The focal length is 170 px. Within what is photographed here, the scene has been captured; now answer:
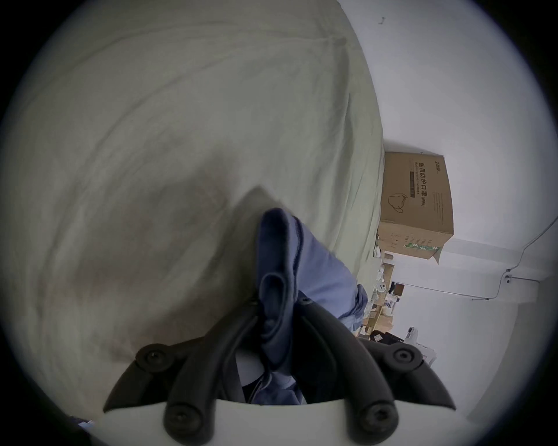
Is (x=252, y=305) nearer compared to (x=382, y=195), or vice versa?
(x=252, y=305)

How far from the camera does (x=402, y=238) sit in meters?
0.898

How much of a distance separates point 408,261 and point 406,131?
2.551 m

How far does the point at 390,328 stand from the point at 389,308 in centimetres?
37.7

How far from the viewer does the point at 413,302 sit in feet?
6.844

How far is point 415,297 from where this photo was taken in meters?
2.100

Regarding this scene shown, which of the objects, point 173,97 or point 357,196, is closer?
point 173,97

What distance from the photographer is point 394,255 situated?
2.543 meters

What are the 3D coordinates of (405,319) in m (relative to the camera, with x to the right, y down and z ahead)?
(2.246, 1.706, 2.053)

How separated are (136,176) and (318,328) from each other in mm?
99

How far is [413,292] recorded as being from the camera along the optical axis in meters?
2.162

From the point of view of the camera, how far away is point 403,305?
85.34 inches

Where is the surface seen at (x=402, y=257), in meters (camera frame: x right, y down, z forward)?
(2.270, 0.630, 2.449)

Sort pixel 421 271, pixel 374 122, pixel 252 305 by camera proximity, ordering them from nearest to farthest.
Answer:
pixel 252 305
pixel 374 122
pixel 421 271

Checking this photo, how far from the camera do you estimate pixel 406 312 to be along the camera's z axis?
6.860 feet

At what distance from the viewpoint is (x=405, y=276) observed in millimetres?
2313

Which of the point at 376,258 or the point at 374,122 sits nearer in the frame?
the point at 374,122

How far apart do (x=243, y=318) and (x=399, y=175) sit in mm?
1229

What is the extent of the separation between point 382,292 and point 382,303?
0.136 m

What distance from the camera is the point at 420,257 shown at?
1.004 meters

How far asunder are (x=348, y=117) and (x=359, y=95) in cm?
15.2

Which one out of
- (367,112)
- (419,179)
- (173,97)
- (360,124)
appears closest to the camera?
(173,97)

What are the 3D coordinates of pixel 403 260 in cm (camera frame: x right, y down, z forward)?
(227.6, 66.6, 243.3)
